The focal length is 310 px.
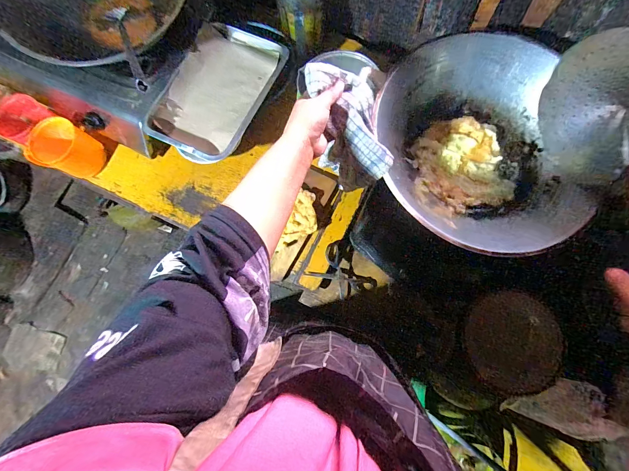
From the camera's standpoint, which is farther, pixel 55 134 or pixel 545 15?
pixel 55 134

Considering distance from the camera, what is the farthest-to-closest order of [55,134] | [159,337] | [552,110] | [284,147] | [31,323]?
1. [31,323]
2. [55,134]
3. [552,110]
4. [284,147]
5. [159,337]

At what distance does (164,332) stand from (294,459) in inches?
4.87

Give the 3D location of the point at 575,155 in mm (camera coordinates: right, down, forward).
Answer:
(438, -134, 513)

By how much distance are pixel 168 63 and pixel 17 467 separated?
2.238ft

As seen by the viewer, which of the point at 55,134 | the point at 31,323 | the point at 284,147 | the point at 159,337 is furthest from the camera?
the point at 31,323

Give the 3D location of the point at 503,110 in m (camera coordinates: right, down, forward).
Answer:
(0.358, -0.237, 0.580)

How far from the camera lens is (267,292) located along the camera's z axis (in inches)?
14.18

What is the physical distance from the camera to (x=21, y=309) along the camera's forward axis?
1348mm

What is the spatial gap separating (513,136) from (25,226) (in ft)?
5.814

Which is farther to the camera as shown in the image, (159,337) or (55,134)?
(55,134)

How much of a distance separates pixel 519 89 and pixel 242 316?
620mm

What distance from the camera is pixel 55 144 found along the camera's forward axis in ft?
2.107

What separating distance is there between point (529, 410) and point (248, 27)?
97.2 cm

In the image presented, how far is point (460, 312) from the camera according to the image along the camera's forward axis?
0.674 m

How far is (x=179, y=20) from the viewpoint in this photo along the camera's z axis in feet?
1.978

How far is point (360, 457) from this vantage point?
0.674 ft

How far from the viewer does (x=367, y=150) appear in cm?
44.8

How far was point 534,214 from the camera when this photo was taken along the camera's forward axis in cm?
52.4

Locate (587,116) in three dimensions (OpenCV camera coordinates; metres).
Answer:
(0.434, -0.189, 0.486)

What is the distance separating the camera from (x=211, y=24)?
64.0 cm

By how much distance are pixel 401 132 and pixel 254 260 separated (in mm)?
374

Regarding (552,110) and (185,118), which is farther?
(185,118)
